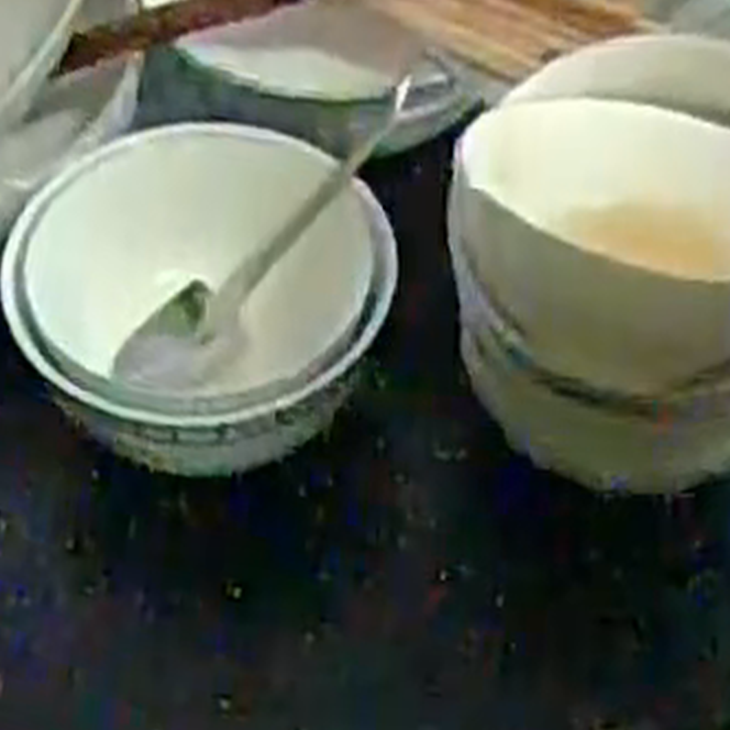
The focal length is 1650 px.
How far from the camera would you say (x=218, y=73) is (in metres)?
0.65

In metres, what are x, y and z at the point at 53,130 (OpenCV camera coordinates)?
(-0.131, -0.099, 0.686)

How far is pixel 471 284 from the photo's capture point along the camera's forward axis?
1.774ft

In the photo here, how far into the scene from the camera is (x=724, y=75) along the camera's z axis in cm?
55.5

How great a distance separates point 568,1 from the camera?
621 mm

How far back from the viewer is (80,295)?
63.3 centimetres

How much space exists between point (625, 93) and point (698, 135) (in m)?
0.03

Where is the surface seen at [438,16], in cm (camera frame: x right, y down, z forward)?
(2.8, -13.2, 62.7)

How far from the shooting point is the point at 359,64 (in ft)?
2.16

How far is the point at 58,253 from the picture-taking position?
0.62m

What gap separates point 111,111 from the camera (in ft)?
2.20

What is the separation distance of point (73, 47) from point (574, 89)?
0.21m

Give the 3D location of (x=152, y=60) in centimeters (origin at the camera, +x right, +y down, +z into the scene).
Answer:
(-8.4, -12.1, 64.8)

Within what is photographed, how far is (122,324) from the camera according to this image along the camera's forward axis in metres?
0.65
